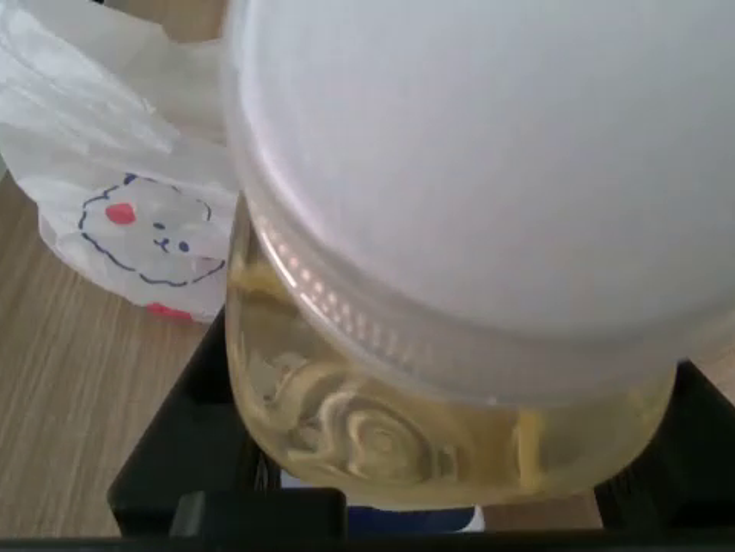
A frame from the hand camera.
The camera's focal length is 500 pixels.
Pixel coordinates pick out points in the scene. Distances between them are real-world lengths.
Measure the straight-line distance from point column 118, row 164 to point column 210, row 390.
roughly 6.9 inches

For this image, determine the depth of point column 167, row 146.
Looks like 8.4 inches.

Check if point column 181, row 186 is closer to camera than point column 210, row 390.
No.

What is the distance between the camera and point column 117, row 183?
Approximately 9.0 inches.

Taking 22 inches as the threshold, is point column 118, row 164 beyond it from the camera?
No.

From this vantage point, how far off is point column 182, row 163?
The depth is 8.6 inches.

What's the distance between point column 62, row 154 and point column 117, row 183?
Around 1.1 inches, point to point.

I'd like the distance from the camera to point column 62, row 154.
I'd estimate 9.0 inches.

